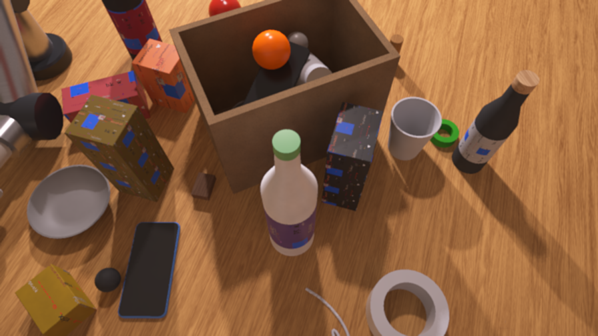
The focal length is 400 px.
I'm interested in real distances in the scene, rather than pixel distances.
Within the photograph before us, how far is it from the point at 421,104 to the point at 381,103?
0.083 meters

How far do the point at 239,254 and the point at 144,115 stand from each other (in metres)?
0.351

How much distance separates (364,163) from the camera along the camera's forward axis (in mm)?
561

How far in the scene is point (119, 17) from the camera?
2.472 ft

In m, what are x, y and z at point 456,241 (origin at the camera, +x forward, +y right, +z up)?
(0.681, 0.271, -0.126)

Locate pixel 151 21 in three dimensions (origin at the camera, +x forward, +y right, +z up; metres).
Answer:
(0.805, -0.299, 0.297)

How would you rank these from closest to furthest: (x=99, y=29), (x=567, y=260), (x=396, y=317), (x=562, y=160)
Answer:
(x=396, y=317) → (x=567, y=260) → (x=562, y=160) → (x=99, y=29)

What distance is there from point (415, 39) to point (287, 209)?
60.8 cm

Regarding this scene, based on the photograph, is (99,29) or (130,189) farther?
(99,29)

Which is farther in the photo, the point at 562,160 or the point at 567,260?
the point at 562,160

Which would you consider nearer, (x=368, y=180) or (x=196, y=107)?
(x=368, y=180)

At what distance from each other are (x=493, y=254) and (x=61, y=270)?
70.7 centimetres

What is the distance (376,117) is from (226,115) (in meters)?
0.219

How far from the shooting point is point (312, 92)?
57.2 centimetres

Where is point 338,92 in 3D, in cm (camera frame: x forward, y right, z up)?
(60.0, 5.9, 11.5)

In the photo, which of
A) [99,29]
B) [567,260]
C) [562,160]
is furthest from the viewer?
[99,29]

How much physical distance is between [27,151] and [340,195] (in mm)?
614

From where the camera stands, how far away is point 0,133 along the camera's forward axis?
2.183 feet

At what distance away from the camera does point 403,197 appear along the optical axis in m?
0.722

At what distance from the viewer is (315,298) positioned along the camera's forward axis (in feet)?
2.089

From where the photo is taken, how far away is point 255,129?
58.8 cm

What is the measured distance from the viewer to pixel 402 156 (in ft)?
2.438

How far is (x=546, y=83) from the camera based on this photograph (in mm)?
848
